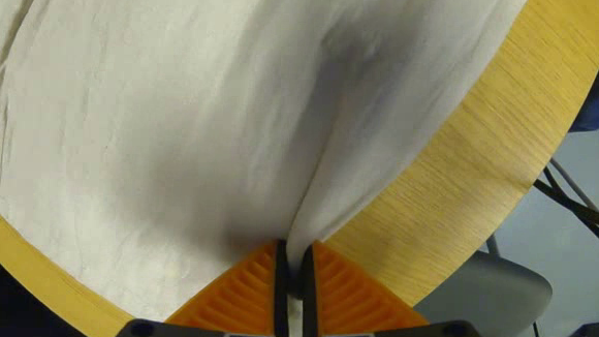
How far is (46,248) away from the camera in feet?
0.623

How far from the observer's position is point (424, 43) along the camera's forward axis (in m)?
0.111

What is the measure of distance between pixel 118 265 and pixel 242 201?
11.1 centimetres

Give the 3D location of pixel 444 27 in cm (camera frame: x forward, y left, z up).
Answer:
(10.8, -5.7, 5.9)

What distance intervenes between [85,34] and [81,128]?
0.055 meters

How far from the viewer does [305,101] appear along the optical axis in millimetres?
127

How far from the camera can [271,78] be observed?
124mm

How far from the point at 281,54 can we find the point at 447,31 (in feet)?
0.220

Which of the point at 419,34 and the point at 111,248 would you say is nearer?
the point at 419,34

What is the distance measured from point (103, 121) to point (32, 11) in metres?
0.087

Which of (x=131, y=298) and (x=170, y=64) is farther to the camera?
(x=131, y=298)

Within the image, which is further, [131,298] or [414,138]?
[131,298]

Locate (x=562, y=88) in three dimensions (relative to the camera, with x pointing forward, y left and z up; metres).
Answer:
(0.130, -0.140, 0.040)

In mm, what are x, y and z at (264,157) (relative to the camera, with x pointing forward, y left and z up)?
(138, 14, 5)

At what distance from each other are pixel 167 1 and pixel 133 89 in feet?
0.156

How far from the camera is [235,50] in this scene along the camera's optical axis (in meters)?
0.120

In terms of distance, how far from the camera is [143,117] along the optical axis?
5.40 inches

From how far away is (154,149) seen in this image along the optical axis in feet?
0.469

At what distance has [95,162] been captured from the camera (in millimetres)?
151

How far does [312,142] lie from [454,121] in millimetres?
64

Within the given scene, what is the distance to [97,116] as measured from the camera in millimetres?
140
